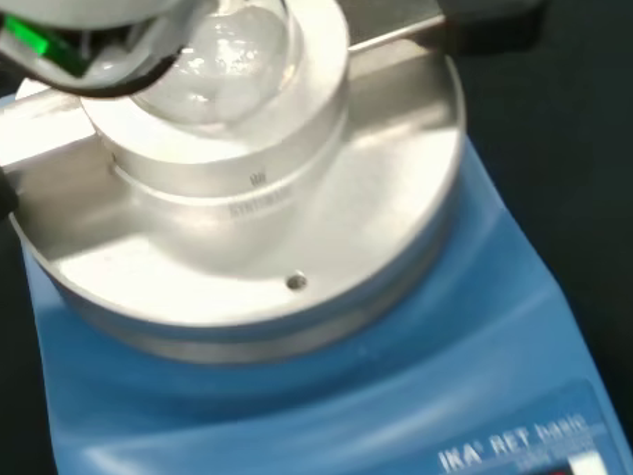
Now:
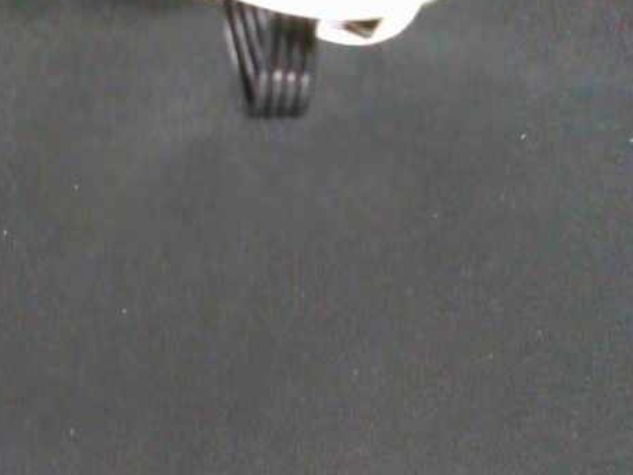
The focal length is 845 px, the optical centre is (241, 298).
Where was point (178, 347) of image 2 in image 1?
out of view
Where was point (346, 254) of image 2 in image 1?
out of view
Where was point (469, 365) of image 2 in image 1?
out of view
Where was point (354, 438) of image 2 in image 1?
out of view
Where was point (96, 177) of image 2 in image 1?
out of view
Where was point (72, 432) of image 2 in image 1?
out of view
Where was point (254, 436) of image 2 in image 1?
out of view
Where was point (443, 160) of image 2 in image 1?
out of view
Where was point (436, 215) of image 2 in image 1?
out of view
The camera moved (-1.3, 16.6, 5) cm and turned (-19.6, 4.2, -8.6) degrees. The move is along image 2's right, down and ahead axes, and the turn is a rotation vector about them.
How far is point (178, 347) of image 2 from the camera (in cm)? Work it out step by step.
Match in image 1: out of view, so can't triangulate
Depth by eye ~ 21.8 cm
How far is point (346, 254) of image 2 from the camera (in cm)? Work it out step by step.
Match in image 1: out of view, so can't triangulate
Depth by eye ~ 22.3 cm
